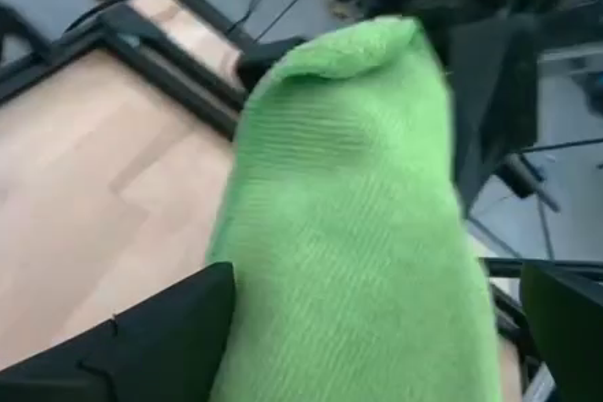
How much up-down offset separates the towel at pixel 350,230 from the TCP's approach line in the tool frame, in mm?

Up by 14 mm

What's the left-right separation from the fingertips to the towel at pixel 350,230, in mm?

Left by 8 mm

